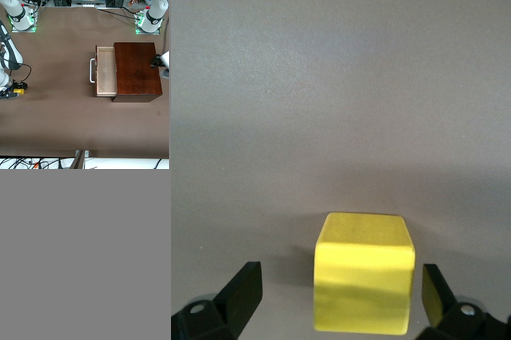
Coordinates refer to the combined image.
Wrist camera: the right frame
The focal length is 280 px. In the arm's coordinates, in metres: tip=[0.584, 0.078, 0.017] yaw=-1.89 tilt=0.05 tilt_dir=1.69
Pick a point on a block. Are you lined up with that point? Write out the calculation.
Block: at (362, 284)
Where the gripper would land: (344, 270)
Gap right in the image ≈ 0.012 m
Gap up in the image ≈ 0.007 m, ignoring height (the point only appears below the landing spot because of the viewpoint)
Image right, in the arm's axes = (cos(yaw), sin(yaw)) = (cos(-1.89), sin(-1.89)) = (-0.314, -0.949)
Image up, in the arm's axes = (-sin(yaw), cos(yaw)) = (0.949, -0.314)
Move = gap right * image right + gap up * image up = 0.012 * (-0.314, -0.949) + 0.007 * (0.949, -0.314) = (0.003, -0.014) m
New position = tip + move = (0.584, 0.078) + (0.003, -0.014) = (0.587, 0.064) m
Length of the move = sqrt(0.003^2 + (-0.014)^2) = 0.014 m
Lined up (within 0.02 m)? 0.014 < 0.02, so yes
